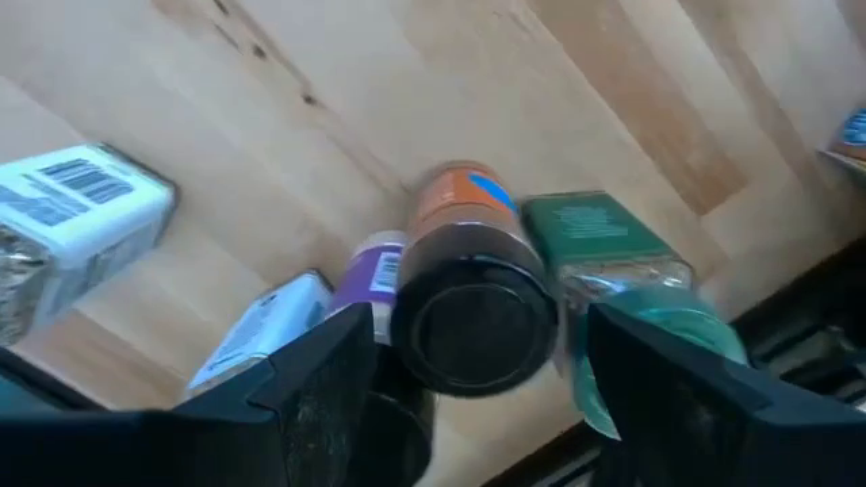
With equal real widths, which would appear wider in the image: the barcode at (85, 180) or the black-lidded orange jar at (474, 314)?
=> The black-lidded orange jar
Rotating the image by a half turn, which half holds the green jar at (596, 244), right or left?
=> Left
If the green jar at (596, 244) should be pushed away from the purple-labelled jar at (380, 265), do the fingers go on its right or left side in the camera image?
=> Left
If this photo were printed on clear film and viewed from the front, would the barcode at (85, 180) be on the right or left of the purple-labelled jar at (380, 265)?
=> Left
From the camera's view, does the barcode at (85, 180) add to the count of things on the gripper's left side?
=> Yes
